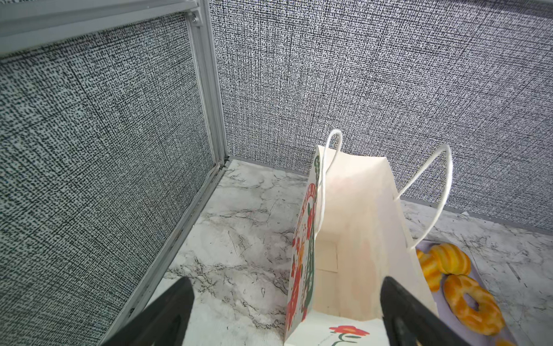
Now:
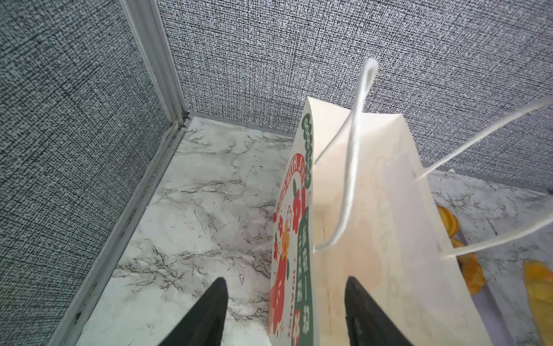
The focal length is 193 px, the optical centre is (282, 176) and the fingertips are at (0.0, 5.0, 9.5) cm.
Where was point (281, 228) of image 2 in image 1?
[298, 246]
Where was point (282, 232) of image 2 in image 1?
[299, 248]
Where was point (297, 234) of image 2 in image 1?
[309, 242]
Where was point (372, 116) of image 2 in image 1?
[365, 158]
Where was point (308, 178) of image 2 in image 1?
[316, 196]
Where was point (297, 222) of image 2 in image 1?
[309, 233]
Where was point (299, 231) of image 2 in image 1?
[310, 240]
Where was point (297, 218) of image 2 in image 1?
[309, 230]
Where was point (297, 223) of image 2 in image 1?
[309, 234]
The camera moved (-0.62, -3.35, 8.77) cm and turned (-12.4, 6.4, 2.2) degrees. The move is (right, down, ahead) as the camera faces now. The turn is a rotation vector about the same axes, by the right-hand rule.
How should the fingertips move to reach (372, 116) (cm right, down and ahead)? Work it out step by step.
In image 1: (365, 158)
Lens distortion: small
Without the rotation = (365, 158) rotated by (12.4, -6.4, -2.2) degrees = (342, 113)
Parallax in x = 342 - 372 = -30 px
Pixels from centre = 342 - 282 = 60 px
Depth = (focal length * move right - pixels from centre * move ahead) / parallax = (193 * (-0.62) - 60 * 8.77) / (-30) = (-119.66 - 526.2) / (-30) = -645.86 / (-30) = 21.5 cm
Right of the camera ~ 10.0 cm
Down from the camera ~ -6.3 cm
From the fingertips = (right, down, depth) - fingertips = (10.0, -6.3, 21.5) - (0.0, 5.0, 9.5) = (10.0, -11.3, 12.0) cm
Would closing now pinch that exact spot? no
